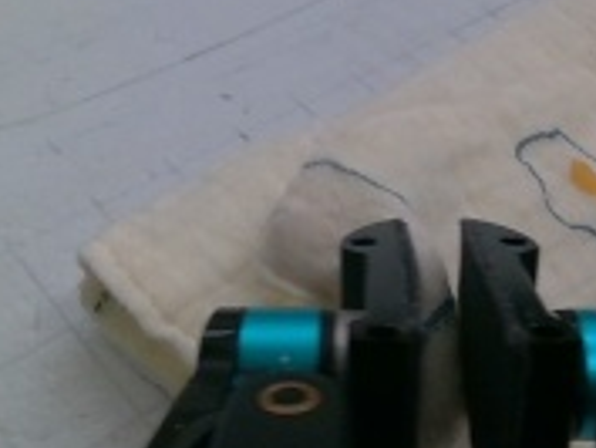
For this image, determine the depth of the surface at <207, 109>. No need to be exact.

It's about 19 centimetres away.

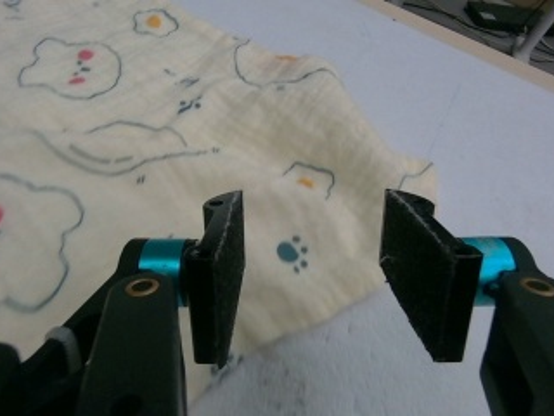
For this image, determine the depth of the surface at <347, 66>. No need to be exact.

It's about 26 centimetres away.

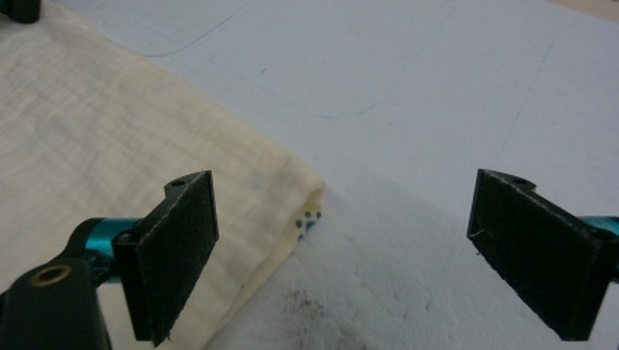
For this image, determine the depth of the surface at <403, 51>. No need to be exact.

It's about 21 centimetres away.

